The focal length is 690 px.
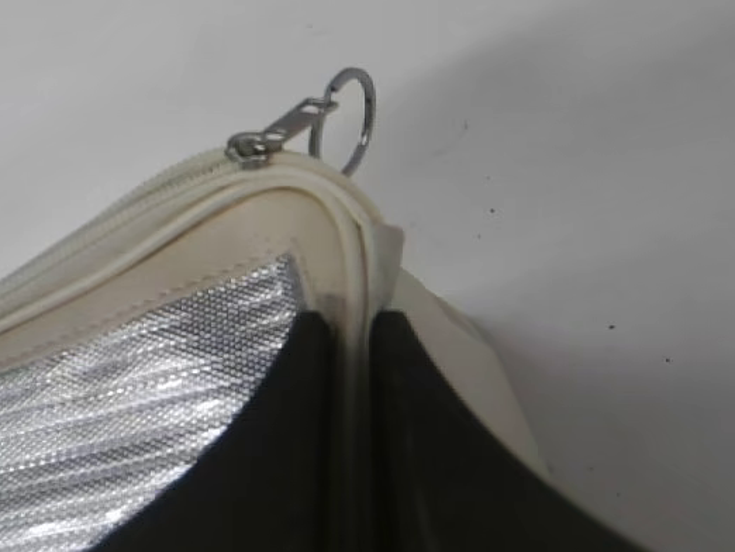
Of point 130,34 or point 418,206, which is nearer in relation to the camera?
point 418,206

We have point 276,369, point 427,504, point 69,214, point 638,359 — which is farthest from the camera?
point 69,214

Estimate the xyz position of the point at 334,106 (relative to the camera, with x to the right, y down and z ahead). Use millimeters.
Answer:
(-14, -71, 285)

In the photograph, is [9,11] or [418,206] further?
[9,11]

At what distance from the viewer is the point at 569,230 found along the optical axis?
0.235 meters

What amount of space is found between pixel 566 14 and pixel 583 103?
0.129 feet

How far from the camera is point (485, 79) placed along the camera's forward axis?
0.863 ft

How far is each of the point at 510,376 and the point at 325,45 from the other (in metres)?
0.163

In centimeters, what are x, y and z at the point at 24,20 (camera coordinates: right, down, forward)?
(-19.2, -14.3, 38.0)

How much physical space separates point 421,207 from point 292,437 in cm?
18.3

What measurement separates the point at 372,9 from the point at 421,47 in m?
0.033

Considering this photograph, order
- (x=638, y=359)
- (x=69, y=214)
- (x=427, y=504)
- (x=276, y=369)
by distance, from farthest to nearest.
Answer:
1. (x=69, y=214)
2. (x=638, y=359)
3. (x=276, y=369)
4. (x=427, y=504)

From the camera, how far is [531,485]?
7.3 cm

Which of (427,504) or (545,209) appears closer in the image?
(427,504)

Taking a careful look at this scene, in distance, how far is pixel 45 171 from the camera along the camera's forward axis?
33.8 cm

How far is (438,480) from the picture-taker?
0.073 metres

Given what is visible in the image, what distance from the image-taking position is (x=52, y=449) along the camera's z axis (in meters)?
0.165

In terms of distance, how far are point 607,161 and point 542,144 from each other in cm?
2.3

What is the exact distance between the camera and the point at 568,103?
9.77 inches

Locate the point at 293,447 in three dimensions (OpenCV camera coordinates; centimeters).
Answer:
(-0.8, 1.9, 8.1)

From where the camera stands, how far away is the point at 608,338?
0.222 meters

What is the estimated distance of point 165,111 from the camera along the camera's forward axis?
320 mm
